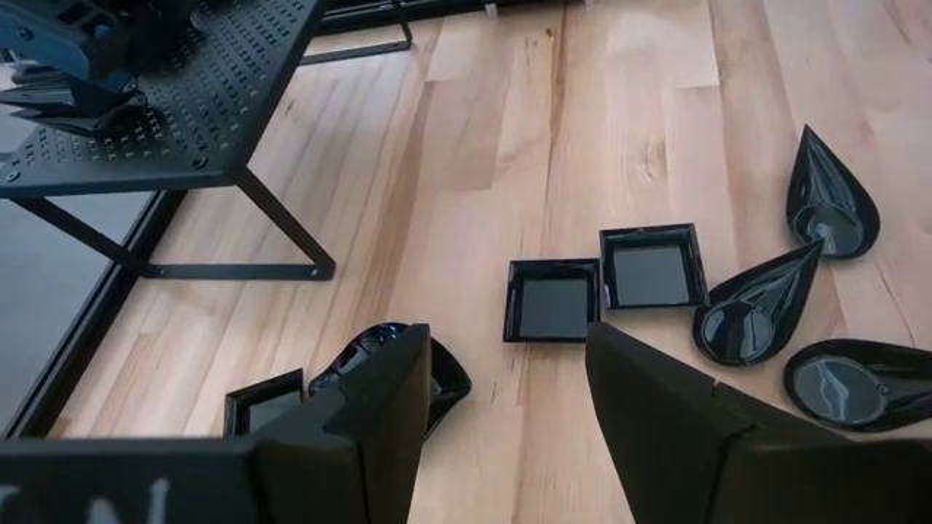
To slide the dark wedge-shaped teardrop plate seen at 746,326 away from the centre of the photo, which side of it should I push, left or right?
=> Left.
If you kept only the pixel columns with index above width / 2, would the dark wedge-shaped teardrop plate seen at 746,326 still be visible?
=> Yes.
